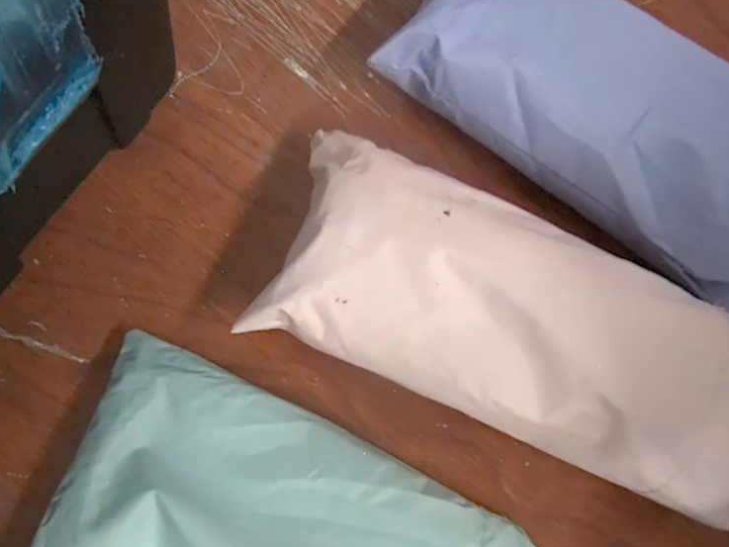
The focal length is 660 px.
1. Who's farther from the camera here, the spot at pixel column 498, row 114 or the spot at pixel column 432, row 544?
the spot at pixel column 498, row 114
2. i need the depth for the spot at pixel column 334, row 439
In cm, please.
around 21.7 centimeters
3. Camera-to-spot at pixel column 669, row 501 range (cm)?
around 22.1 centimeters
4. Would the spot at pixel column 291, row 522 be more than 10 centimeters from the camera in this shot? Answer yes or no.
yes
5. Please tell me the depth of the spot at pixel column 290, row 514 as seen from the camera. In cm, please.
around 20.4 centimeters
